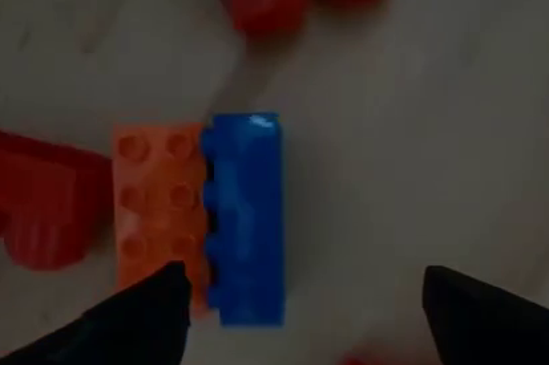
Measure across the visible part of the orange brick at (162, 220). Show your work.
Actual size ≈ 2.8 cm
Endpoints: (115, 222), (206, 219)
Size in the image = sqrt((206 - 115)^2 + (222 - 219)^2) = 91 px
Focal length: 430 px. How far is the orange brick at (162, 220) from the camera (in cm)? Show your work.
Depth = focal length * actual size / size in the image = 430 * 2.8 / 91 = 13.2 cm
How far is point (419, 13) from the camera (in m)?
0.15
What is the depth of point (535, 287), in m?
0.16
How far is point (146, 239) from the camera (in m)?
0.13
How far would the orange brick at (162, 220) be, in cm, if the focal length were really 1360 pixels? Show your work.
Depth = focal length * actual size / size in the image = 1360 * 2.8 / 91 = 41.8 cm
